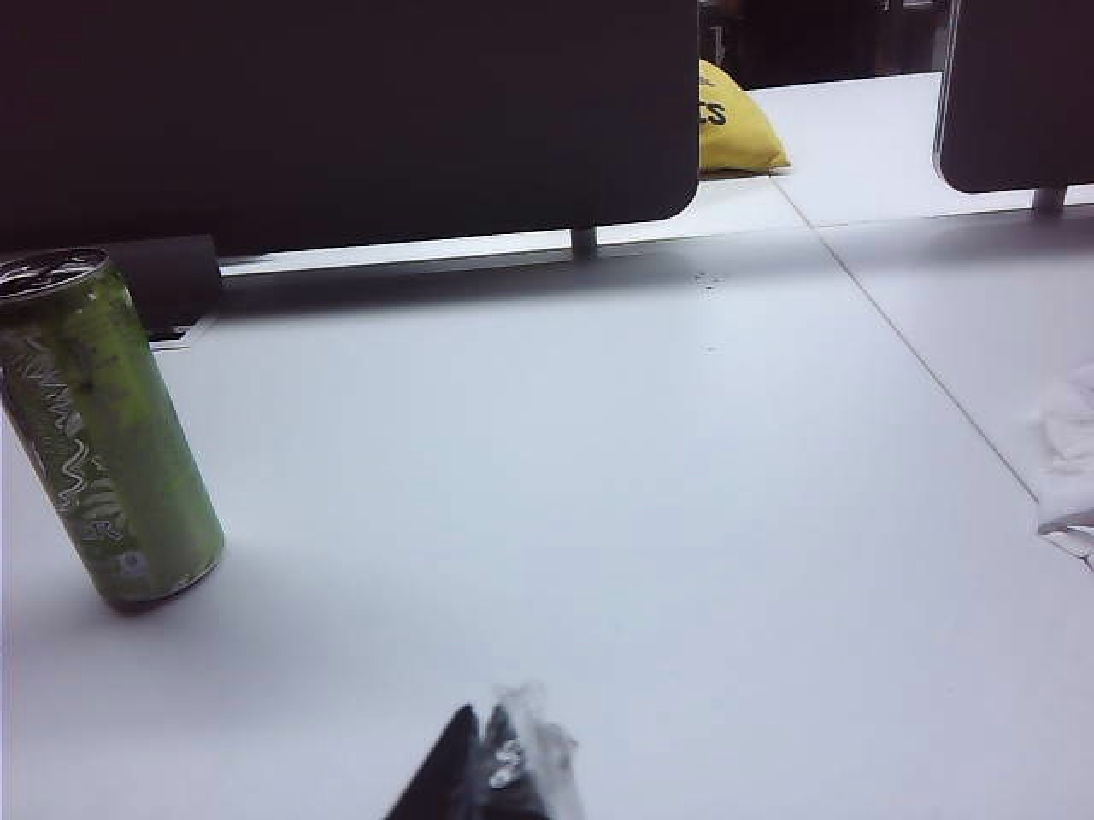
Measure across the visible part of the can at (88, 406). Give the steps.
Physical span ≈ 15.1 cm
Edge pixels: (30, 256), (163, 597)
Span in the image = √((163 − 30)² + (597 − 256)²) = 366 px
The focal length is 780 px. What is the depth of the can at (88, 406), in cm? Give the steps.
Distance = focal length × physical span ÷ span in the image = 780 × 15.1 ÷ 366 = 32.2 cm
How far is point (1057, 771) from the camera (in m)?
0.237
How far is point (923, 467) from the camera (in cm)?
37.6
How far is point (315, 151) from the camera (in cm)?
63.8
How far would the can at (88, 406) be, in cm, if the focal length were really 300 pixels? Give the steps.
Distance = focal length × physical span ÷ span in the image = 300 × 15.1 ÷ 366 = 12.4 cm
